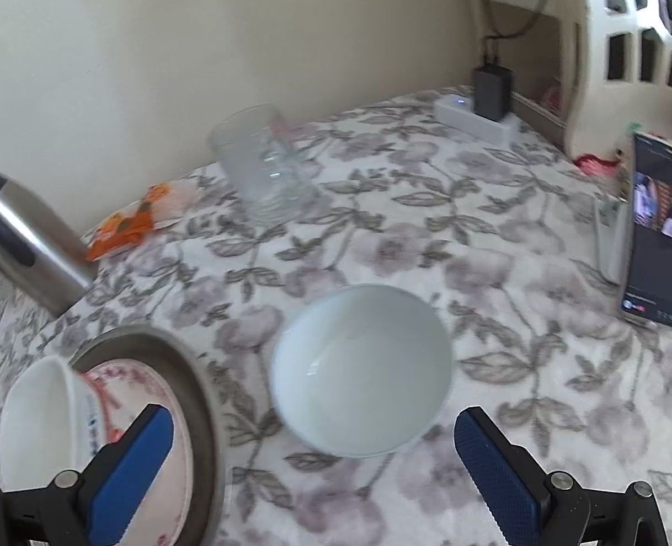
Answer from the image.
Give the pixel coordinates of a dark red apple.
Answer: I can't tell, because I don't see any dark red apple.
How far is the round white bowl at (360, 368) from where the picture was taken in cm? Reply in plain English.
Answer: Maybe 23 cm.
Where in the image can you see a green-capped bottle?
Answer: I can't answer that: there isn't a green-capped bottle in the photo.
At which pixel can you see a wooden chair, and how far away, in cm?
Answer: This image doesn't seem to have a wooden chair in it.
